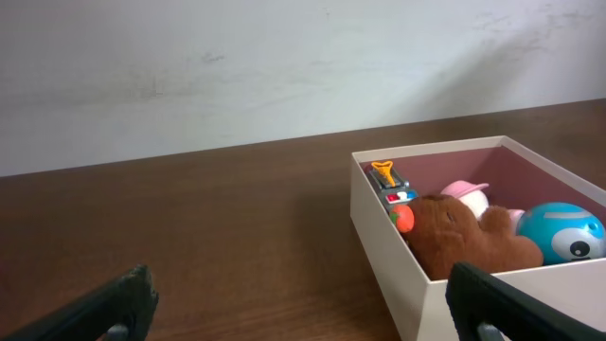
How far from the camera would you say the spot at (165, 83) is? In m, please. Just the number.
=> 0.533
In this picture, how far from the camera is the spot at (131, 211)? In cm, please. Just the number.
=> 43.6
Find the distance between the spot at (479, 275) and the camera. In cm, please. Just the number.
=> 8.2
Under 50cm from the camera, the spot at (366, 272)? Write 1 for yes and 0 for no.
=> 1
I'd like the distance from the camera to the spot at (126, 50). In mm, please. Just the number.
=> 499
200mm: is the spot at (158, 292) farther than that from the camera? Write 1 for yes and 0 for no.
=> 1
